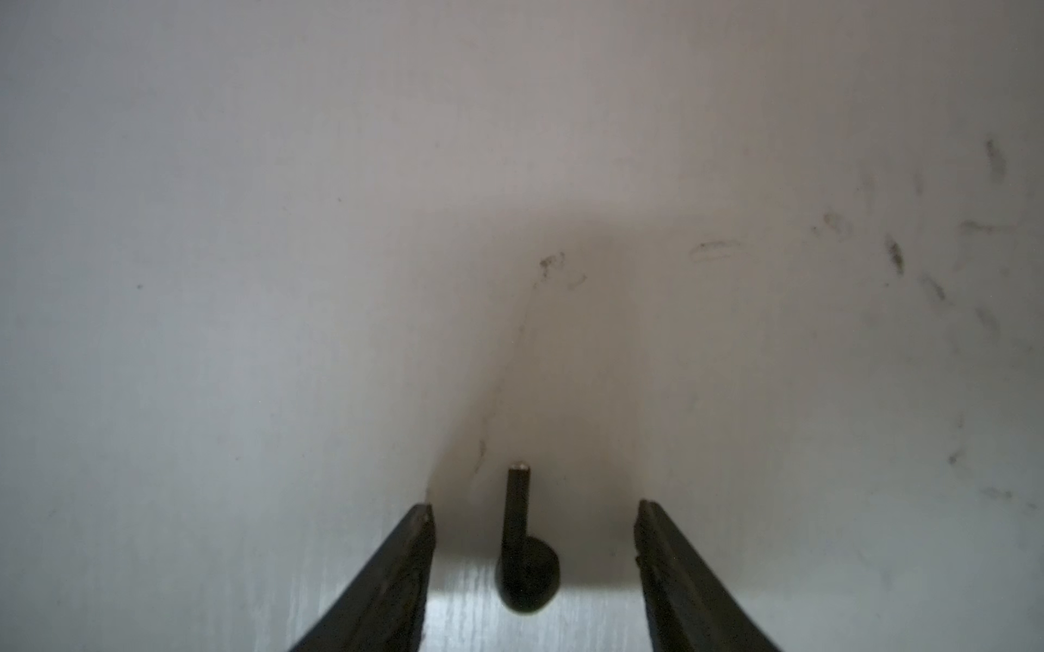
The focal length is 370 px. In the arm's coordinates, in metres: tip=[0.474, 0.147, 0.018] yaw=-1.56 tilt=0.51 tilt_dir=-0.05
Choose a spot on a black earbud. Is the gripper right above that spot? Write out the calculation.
Black earbud: at (527, 564)
Going straight down, the gripper lands at: (531, 525)
Error right in the picture ≈ -0.001 m
Error up in the picture ≈ -0.009 m
Picture right, in the arm's axes = (cos(yaw), sin(yaw)) = (cos(-1.56), sin(-1.56)) = (0.011, -1.000)
Picture up, in the arm's axes = (-sin(yaw), cos(yaw)) = (1.000, 0.011)
Move = error right × picture right + error up × picture up = -0.001 × (0.011, -1.000) + (-0.009) × (1.000, 0.011) = (-0.009, 0.001) m
New position = tip + move = (0.474, 0.147) + (-0.009, 0.001) = (0.465, 0.148) m
Length of the move = √((-0.009)² + 0.001²) = 0.009 m
Lined up (within 0.02 m)? 0.009 < 0.02, so yes
